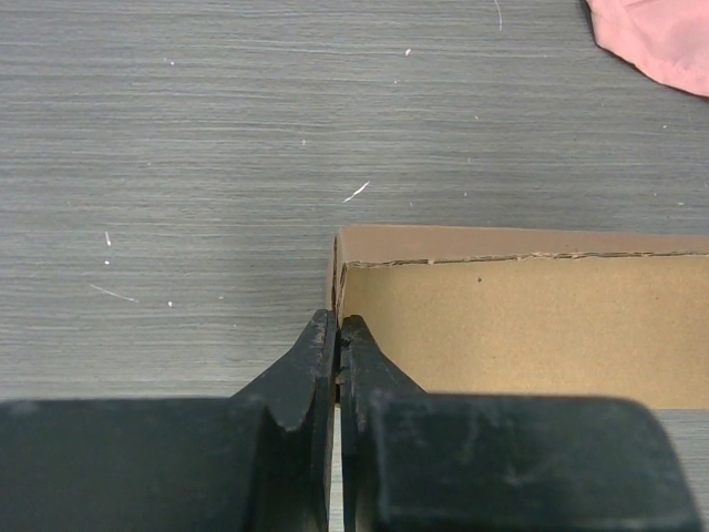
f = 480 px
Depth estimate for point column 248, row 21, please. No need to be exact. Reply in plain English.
I'd estimate 0.38 metres.
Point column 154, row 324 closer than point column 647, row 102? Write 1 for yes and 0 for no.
1
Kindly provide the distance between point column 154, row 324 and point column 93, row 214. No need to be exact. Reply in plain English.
I get 0.09 metres.
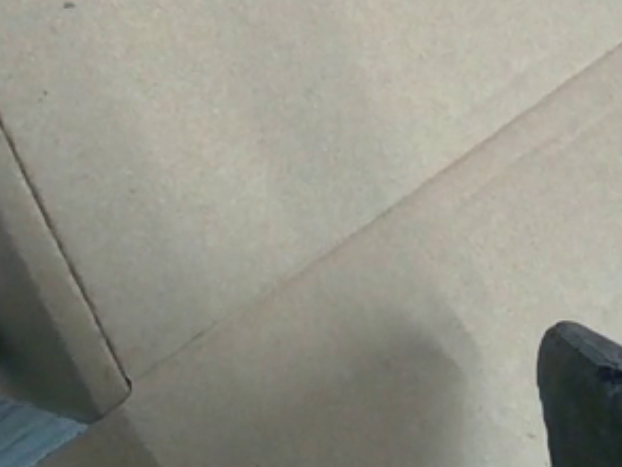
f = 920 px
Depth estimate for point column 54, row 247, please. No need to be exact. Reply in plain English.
I'd estimate 0.13 metres.
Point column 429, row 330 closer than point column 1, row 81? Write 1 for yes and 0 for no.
0
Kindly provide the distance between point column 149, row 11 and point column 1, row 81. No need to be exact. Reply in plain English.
I get 0.03 metres.
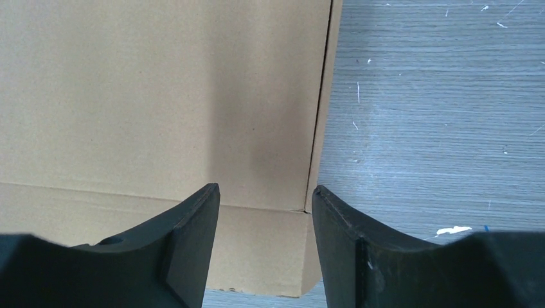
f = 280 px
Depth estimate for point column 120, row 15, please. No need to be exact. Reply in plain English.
I'd estimate 0.16 metres.
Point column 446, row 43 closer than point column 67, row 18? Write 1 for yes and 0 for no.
0
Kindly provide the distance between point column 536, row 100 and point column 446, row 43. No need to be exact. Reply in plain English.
I get 0.08 metres.
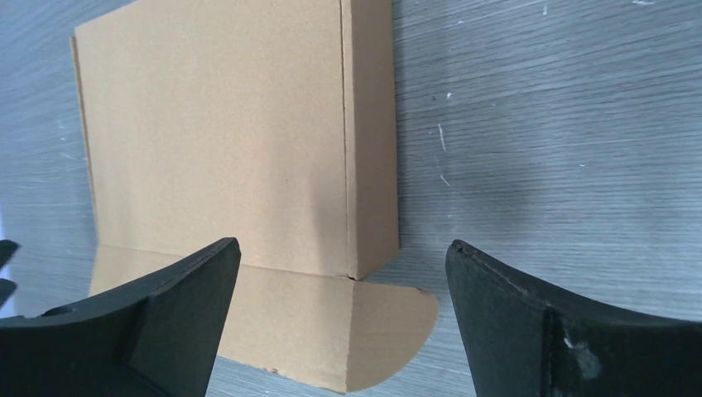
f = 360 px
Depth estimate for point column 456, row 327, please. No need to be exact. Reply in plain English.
I'd estimate 0.23 metres.
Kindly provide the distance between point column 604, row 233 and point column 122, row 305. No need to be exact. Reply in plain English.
I get 0.21 metres.
